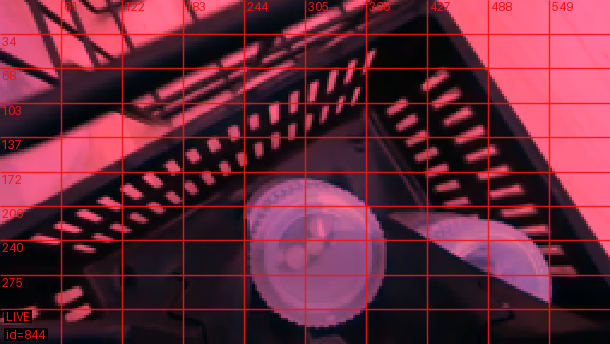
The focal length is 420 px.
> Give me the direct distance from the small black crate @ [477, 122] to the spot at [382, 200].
Close to 0.052m.
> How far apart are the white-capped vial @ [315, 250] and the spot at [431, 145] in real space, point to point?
I'd say 0.079m.
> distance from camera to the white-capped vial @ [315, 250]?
It's roughly 0.099m from the lens.
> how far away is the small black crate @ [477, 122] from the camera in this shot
Around 0.134m.
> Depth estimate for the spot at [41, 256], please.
Depth: 0.122m.
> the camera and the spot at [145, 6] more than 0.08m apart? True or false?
true
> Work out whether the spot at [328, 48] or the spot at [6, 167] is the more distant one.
The spot at [6, 167] is the more distant one.
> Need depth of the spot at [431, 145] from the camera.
The spot at [431, 145] sits about 0.158m away.
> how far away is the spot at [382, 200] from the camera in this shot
0.173m, roughly.
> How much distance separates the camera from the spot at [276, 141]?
The spot at [276, 141] sits about 0.158m away.
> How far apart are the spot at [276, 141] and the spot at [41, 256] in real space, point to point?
0.086m
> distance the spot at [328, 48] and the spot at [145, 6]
That's roughly 0.093m.
